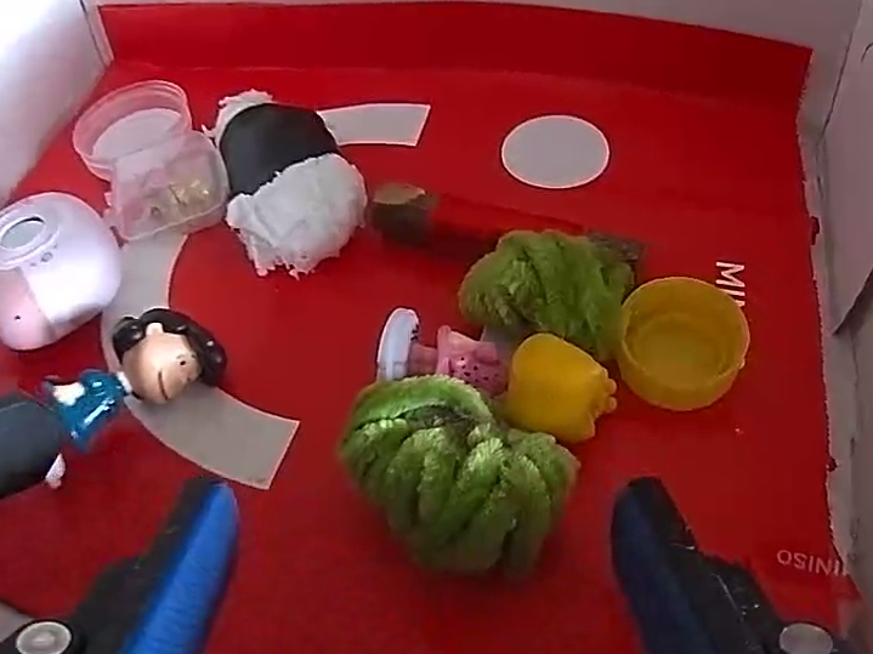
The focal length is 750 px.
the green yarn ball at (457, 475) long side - 4 cm
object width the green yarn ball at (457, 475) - 3 cm
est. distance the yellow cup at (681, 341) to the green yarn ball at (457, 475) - 7 cm
